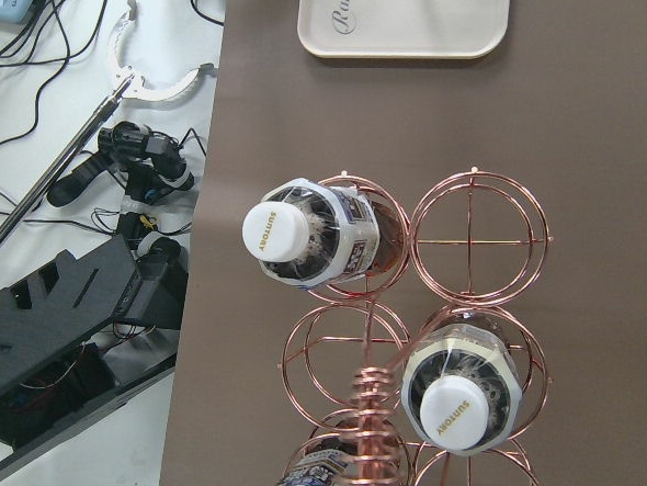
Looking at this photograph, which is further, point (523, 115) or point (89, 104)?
point (89, 104)

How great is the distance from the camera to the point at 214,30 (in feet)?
2.299

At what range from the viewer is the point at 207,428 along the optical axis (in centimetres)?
58.3

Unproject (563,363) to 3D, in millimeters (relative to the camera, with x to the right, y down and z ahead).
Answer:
(237, 120, 504)

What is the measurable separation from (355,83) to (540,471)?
44.2 centimetres

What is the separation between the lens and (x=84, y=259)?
62.5 centimetres

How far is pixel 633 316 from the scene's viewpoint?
491 millimetres

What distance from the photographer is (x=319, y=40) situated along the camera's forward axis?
0.563 metres

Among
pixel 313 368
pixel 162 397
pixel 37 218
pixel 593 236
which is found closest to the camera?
pixel 593 236

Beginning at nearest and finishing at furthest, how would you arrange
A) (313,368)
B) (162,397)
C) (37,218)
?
(313,368) < (162,397) < (37,218)

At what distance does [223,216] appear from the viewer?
23.02 inches

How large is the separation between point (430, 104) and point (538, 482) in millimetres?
399

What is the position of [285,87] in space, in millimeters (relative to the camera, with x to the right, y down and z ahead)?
(-43, -175, 573)

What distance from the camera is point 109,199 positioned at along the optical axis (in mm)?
730

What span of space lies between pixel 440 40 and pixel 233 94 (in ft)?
0.775

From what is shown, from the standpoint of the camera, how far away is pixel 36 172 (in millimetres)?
761

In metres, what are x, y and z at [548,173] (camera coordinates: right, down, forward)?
(0.226, -0.070, 0.511)

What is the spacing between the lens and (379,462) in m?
0.282

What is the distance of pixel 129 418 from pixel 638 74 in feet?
2.434

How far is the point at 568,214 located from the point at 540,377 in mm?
165

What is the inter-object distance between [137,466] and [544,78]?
2.311 ft

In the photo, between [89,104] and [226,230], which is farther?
[89,104]

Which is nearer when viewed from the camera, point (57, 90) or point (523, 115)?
point (523, 115)
